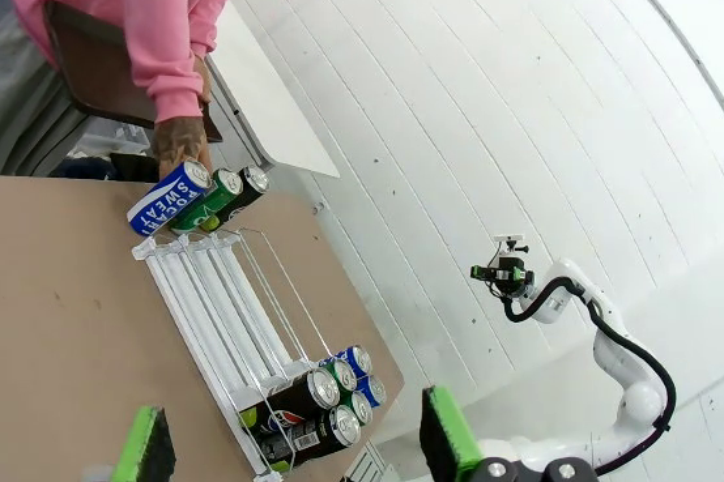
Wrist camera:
lens-to-blue can at column 167, row 199 distance: 636 mm
lens-to-green can at column 228, row 188 distance: 691 mm
lens-to-rack at column 242, row 340 distance: 729 mm
the blue can at column 167, row 199 span across: 51 mm
real distance the green can at column 228, row 188 to the blue can at column 167, row 199: 96 mm
